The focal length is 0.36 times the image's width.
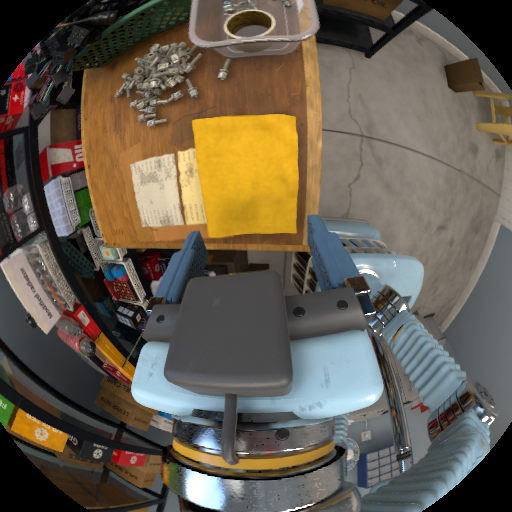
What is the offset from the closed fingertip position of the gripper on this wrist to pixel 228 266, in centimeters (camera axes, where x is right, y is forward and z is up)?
(-11.6, 62.2, -6.3)

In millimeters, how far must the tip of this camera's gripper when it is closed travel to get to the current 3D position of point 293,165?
123

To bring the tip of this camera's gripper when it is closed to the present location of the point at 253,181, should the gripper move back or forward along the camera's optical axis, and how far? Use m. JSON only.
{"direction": "forward", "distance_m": 0.074}

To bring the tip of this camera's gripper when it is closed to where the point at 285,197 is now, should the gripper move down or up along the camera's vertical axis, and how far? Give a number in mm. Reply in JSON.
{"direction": "up", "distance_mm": 61}

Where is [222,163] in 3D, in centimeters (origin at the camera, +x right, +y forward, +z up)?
(-4.5, 22.2, 12.4)

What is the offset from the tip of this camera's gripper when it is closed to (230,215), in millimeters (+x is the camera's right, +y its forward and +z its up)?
(-36, 102, 41)

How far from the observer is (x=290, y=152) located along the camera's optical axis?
0.666 feet

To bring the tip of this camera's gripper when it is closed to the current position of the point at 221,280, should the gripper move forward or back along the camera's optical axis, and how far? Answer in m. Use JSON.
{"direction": "back", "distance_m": 0.101}

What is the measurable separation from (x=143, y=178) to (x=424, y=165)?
1.361 meters

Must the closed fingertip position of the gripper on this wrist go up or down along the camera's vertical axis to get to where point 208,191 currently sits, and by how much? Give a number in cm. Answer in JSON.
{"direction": "up", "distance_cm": 7.1}

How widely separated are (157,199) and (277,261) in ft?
3.091

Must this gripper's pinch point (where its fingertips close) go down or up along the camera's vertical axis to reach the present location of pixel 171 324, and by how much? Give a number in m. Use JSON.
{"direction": "down", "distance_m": 0.047}

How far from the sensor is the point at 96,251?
1.402 ft

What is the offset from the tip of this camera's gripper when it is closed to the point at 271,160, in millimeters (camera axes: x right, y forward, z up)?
(21, 58, 106)

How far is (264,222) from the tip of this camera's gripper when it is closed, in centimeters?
10.5

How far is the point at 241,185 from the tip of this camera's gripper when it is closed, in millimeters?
113

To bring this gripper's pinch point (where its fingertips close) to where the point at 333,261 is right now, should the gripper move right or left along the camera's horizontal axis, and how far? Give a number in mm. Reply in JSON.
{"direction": "right", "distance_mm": 46}

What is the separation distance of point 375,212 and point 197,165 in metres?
1.047

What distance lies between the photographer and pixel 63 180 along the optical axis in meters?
0.248

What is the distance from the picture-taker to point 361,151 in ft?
2.450
